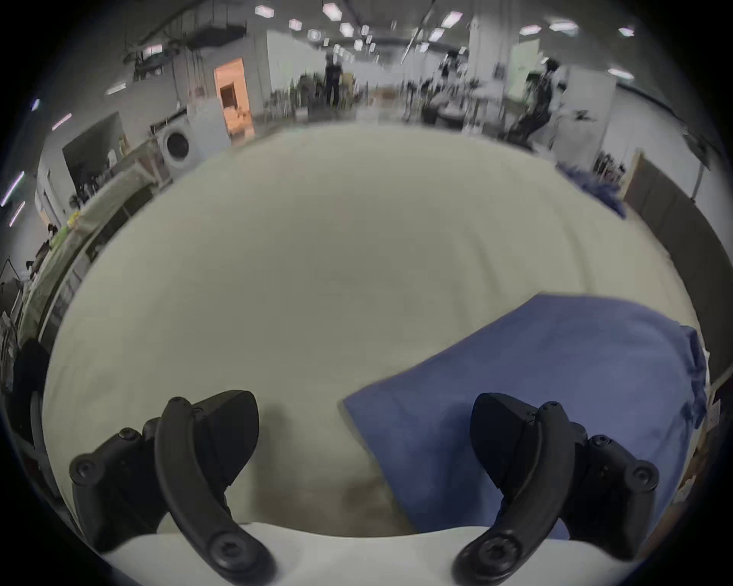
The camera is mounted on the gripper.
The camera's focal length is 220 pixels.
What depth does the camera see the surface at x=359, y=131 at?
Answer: 47.6 cm
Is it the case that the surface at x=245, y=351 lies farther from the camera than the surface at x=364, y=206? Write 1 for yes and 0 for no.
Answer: 0
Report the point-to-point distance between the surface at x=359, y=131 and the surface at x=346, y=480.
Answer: 65.7 cm
